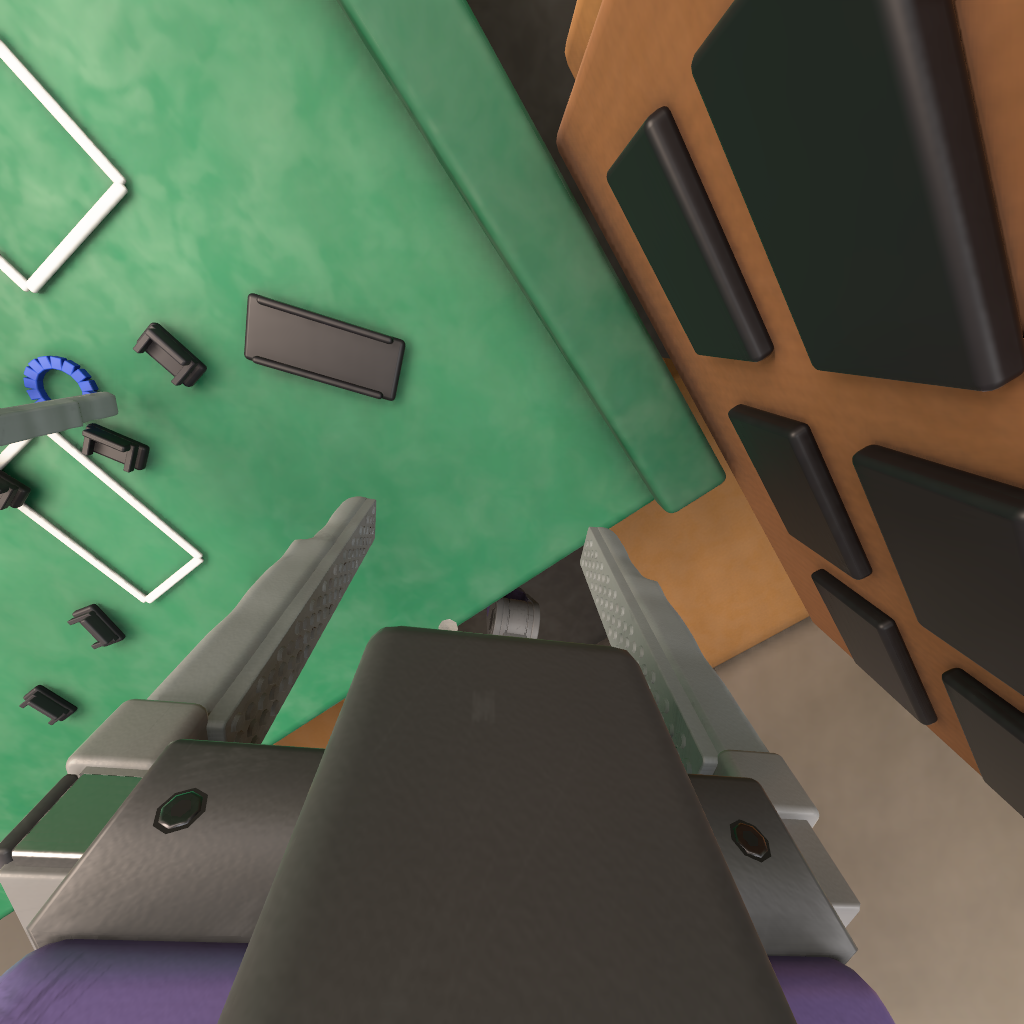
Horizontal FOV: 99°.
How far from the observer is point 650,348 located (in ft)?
1.068

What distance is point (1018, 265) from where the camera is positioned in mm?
98

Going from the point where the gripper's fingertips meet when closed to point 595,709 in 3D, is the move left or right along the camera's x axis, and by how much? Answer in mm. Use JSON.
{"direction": "right", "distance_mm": 20}

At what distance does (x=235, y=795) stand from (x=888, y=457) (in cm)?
22.6

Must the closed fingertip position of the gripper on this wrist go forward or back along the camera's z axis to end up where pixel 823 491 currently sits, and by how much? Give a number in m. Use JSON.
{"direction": "forward", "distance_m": 0.068}

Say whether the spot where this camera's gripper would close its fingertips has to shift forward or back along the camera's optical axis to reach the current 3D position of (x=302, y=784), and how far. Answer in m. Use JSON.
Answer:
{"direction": "back", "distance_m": 0.116}

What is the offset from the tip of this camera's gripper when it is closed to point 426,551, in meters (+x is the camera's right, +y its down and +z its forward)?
(-0.072, 0.031, 0.255)

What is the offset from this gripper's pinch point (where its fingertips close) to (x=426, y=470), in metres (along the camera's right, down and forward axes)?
(-0.066, -0.045, 0.223)

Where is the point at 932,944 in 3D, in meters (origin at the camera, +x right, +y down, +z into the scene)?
(0.572, 0.588, 0.587)

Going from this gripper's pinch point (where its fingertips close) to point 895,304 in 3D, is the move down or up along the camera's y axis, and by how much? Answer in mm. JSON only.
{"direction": "up", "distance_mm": 65}

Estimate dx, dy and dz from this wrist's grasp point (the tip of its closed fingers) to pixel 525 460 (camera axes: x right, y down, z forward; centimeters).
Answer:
(2.4, -5.5, 22.3)

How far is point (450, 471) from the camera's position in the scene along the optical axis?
39.2 cm

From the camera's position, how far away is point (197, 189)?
0.995 ft

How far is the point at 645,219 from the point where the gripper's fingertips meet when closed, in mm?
182

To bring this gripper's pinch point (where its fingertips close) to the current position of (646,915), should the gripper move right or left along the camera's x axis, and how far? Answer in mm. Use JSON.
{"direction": "right", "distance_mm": 20}

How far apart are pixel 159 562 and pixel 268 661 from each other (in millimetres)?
443

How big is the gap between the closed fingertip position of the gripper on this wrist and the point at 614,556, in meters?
0.052

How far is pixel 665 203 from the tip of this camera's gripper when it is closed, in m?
0.168

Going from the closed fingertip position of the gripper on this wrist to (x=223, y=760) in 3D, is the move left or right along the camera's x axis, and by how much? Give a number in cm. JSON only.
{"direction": "left", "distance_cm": 2.4}

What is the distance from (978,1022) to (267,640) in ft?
3.157
